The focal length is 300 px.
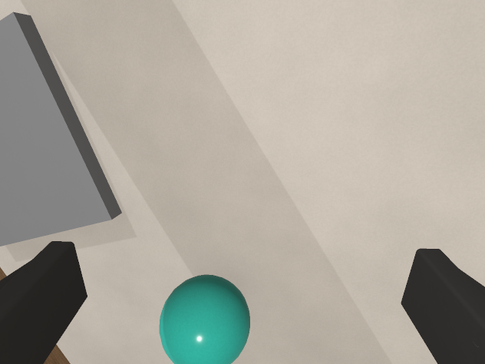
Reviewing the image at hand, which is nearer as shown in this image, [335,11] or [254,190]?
[335,11]

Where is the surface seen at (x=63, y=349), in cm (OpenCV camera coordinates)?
(-13.2, 12.4, 21.9)

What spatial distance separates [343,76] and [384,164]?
3.8 centimetres

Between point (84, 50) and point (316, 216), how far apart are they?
13.0cm

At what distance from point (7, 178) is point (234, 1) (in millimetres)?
152

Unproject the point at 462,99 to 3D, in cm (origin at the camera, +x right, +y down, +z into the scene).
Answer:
(7.7, -2.9, 10.4)

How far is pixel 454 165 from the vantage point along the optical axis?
0.365ft

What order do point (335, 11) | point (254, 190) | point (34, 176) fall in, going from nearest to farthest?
point (335, 11) < point (254, 190) < point (34, 176)

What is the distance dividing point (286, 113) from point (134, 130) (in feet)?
0.24

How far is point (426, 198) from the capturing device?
0.387ft

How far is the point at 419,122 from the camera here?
110mm

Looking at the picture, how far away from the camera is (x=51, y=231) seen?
0.17 meters

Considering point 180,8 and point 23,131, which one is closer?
point 180,8

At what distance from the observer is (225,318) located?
0.13 m

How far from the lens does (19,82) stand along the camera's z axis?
14.1 cm

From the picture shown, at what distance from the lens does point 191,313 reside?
0.12 m

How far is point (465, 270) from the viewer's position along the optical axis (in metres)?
0.12
